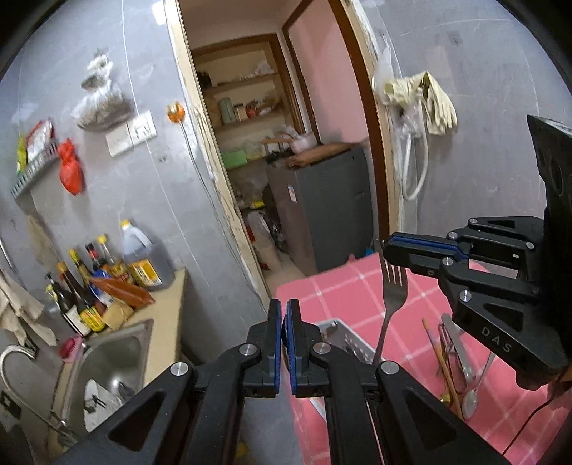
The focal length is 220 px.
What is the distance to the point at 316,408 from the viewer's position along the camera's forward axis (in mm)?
263

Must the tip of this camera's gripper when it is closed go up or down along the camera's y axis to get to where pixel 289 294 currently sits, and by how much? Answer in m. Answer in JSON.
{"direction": "down", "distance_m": 0.070}

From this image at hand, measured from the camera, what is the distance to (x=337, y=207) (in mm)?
1237

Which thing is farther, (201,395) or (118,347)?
(118,347)

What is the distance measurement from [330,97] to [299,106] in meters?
0.474

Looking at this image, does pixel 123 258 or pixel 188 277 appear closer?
pixel 123 258

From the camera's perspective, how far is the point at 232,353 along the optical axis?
0.077m

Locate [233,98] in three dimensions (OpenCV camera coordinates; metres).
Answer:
(-0.434, -1.342, 1.593)

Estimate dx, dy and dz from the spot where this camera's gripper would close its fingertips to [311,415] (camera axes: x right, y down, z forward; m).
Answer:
(0.044, 0.216, 0.131)

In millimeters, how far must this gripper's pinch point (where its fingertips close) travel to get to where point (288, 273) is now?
1692

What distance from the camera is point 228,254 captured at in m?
0.769

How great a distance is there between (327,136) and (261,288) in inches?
51.82

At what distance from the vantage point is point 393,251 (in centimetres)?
13.4

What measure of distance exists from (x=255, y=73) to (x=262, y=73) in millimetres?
63

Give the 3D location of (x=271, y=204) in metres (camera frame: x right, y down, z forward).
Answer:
(-0.085, -0.361, 1.742)

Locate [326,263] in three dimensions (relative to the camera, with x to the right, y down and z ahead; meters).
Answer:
(0.280, 0.088, 1.373)

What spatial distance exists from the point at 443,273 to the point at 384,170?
0.927 meters

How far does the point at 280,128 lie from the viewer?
183.4cm

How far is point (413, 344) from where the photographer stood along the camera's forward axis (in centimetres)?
30.9

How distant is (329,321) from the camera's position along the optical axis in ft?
0.819

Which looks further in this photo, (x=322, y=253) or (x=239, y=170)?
(x=239, y=170)

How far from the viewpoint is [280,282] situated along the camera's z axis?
5.687 feet

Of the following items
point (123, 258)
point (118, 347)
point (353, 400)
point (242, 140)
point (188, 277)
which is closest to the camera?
point (353, 400)

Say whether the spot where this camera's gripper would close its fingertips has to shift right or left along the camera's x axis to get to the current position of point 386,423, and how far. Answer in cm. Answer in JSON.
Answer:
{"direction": "right", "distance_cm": 3.2}

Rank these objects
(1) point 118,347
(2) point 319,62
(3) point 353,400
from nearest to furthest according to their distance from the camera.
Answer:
(3) point 353,400 < (1) point 118,347 < (2) point 319,62

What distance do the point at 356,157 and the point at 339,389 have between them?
131.0 cm

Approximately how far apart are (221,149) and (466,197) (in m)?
1.828
